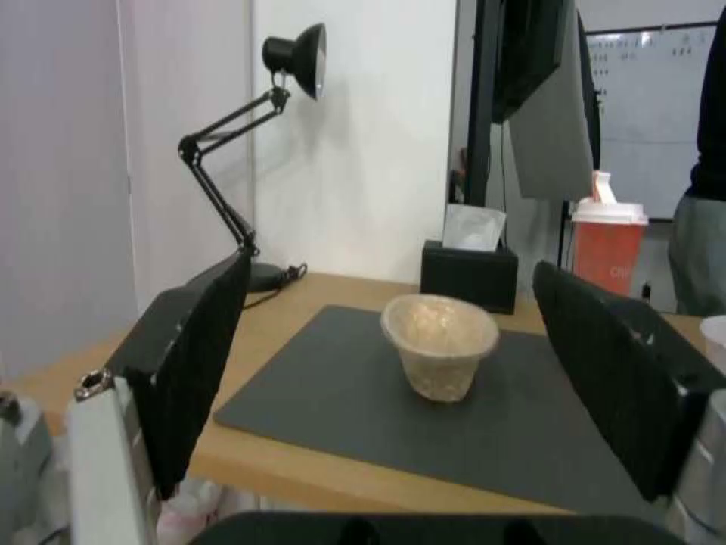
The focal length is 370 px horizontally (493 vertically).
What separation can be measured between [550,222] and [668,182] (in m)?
0.757

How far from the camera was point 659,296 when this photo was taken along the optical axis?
8.669 ft

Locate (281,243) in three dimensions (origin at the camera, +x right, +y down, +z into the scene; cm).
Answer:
(-23.1, -6.8, 106.6)

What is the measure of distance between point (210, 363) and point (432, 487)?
0.961 feet

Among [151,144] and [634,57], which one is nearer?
[151,144]

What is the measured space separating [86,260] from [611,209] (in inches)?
46.75

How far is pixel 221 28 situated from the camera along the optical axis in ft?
3.310

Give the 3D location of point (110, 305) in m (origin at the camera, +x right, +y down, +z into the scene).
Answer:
(-0.738, 0.068, 1.071)

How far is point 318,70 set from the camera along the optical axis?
81.5cm

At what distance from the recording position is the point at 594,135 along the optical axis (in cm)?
179.4

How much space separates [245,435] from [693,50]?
321.8 centimetres

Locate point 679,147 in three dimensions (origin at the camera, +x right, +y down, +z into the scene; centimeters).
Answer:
(212.3, -63.7, 241.4)

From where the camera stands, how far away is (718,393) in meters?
0.075

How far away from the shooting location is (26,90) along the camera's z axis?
0.821m

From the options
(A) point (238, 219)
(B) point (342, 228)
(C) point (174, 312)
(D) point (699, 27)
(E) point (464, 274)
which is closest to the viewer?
(C) point (174, 312)

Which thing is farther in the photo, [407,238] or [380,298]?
[407,238]

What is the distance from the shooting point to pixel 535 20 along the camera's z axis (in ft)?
2.704

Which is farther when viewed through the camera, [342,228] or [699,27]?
[699,27]

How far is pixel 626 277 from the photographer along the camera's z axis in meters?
0.486

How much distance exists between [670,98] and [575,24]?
56.22 inches

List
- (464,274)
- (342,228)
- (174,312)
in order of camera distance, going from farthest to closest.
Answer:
(342,228) > (464,274) > (174,312)

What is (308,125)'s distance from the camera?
100.3 centimetres

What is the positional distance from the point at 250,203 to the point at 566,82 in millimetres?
1461
